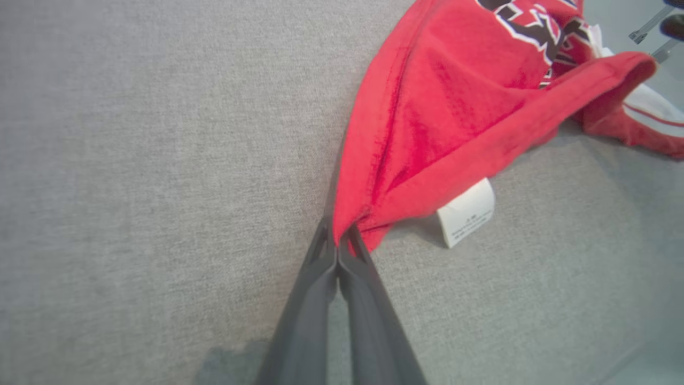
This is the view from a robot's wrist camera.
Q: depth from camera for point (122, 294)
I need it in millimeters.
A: About 91 millimeters.
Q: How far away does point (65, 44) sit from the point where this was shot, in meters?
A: About 0.125 meters.
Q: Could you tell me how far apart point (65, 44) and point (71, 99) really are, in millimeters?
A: About 40 millimeters.
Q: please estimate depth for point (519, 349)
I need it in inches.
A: About 5.0 inches.
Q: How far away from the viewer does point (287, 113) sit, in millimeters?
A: About 136 millimeters.
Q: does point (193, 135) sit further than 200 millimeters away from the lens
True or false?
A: False.
